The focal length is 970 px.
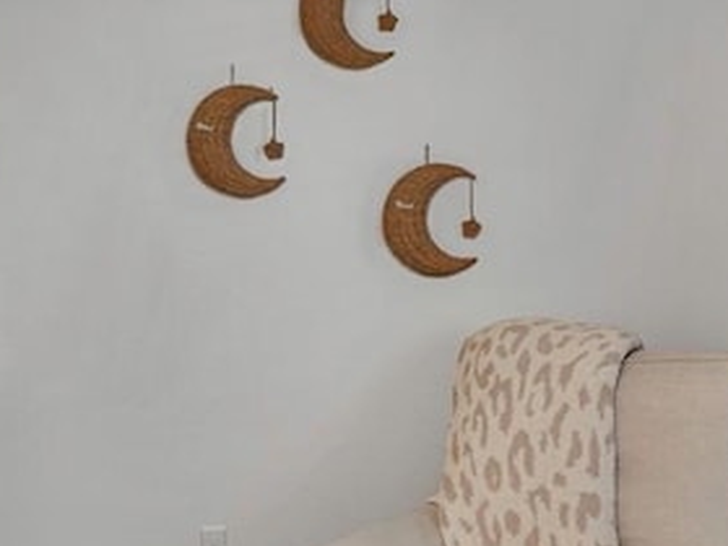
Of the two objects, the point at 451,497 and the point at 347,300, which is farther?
the point at 347,300

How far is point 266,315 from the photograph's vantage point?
8.58ft

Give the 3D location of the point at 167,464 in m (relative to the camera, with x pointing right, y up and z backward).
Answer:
(-0.53, -0.52, -2.62)

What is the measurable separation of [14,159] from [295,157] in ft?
2.50

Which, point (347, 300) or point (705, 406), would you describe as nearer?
point (705, 406)

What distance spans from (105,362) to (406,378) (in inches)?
32.2

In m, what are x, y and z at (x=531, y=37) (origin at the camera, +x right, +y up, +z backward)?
(0.45, 0.63, -2.61)

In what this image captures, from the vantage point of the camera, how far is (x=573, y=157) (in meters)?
2.63

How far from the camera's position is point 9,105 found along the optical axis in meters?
2.56

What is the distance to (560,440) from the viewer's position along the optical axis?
2.00 meters

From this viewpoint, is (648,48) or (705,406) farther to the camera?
(648,48)

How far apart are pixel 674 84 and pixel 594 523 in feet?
4.14

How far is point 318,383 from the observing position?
2.63 meters

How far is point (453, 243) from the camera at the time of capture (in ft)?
8.60

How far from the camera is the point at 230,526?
8.64 feet

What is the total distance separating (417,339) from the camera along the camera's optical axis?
8.64 ft

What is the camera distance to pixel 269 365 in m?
2.62

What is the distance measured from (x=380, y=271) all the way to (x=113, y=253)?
0.73 metres

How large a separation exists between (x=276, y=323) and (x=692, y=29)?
1363mm

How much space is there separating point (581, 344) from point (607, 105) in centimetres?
83

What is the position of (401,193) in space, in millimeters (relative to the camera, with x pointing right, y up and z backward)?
(98, 212, -2584)
